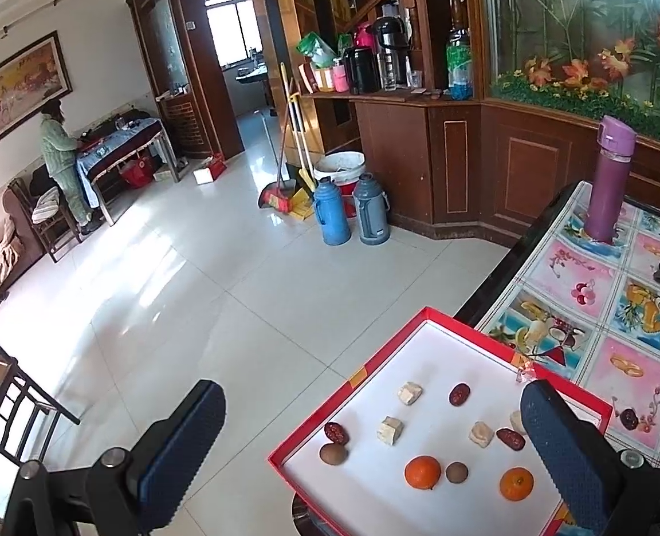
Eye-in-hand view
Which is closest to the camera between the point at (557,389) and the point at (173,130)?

The point at (557,389)

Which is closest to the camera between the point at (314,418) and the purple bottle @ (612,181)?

The point at (314,418)

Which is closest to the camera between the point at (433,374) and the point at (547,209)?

The point at (433,374)

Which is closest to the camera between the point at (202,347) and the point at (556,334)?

The point at (556,334)

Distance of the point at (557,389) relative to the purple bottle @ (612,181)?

About 14.4 in

